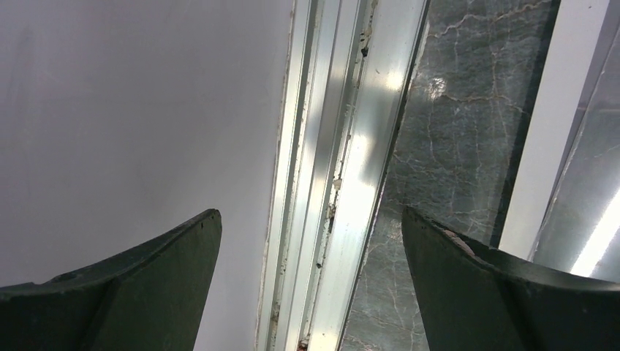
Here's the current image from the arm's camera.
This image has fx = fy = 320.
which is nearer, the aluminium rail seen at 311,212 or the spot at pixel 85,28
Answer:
spot at pixel 85,28
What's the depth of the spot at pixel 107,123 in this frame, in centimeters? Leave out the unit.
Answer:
10.7
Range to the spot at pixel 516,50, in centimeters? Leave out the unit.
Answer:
11.5
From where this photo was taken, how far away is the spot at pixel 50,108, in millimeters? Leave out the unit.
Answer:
90
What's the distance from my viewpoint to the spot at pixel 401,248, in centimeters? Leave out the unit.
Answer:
15.8
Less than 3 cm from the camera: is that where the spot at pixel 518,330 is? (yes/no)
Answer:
No
